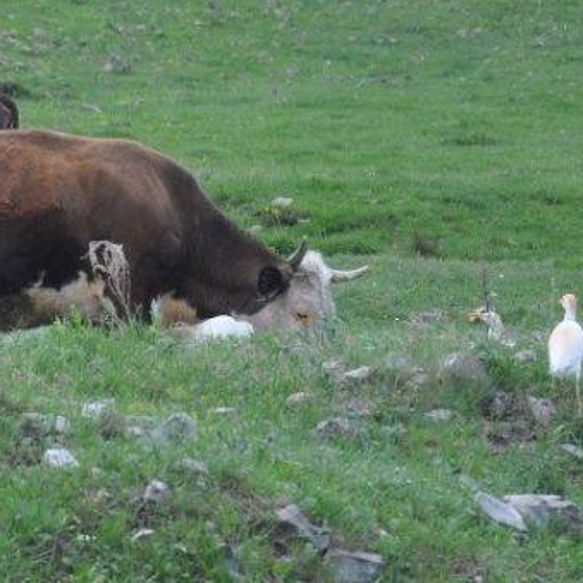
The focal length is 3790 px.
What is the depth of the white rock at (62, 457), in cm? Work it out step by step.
Endpoints: (41, 460), (79, 462)
Physical size ≈ 15.4 cm
Size in pixels = √((79 − 41)² + (462 − 460)²) = 38 px
Distance = focal length × physical size / size in pixels = 3790 × 15.4 / 38 = 1535.9 cm
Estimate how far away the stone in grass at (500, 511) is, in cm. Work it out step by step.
Endpoints: (474, 499), (526, 523)
Physical size ≈ 24.7 cm
Size in pixels = √((526 − 474)² + (523 − 499)²) = 57 px
Distance = focal length × physical size / size in pixels = 3790 × 24.7 / 57 = 1642.3 cm
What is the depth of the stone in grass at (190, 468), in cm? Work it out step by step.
Endpoints: (175, 463), (209, 472)
Physical size ≈ 14.1 cm
Size in pixels = √((209 − 175)² + (472 − 463)²) = 35 px
Distance = focal length × physical size / size in pixels = 3790 × 14.1 / 35 = 1526.8 cm
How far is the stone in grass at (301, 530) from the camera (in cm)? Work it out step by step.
Endpoints: (276, 508), (329, 544)
Physical size ≈ 25.3 cm
Size in pixels = √((329 − 276)² + (544 − 508)²) = 64 px
Distance = focal length × physical size / size in pixels = 3790 × 25.3 / 64 = 1498.2 cm
